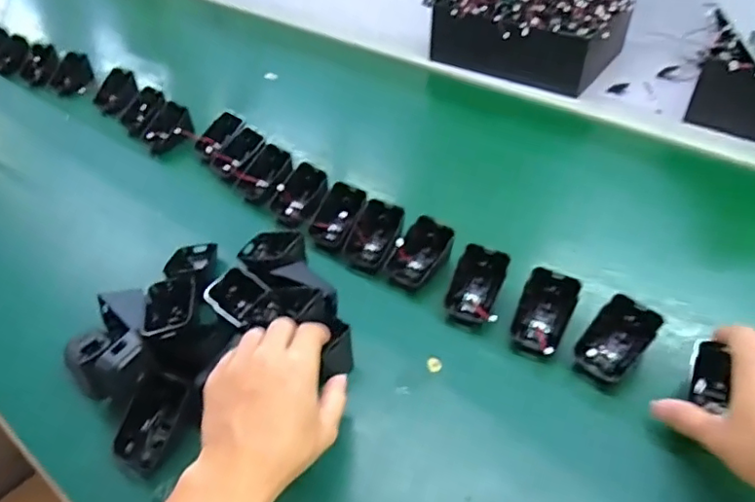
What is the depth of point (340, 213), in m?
0.592
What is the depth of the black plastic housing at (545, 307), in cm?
49.7
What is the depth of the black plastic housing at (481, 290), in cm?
52.1
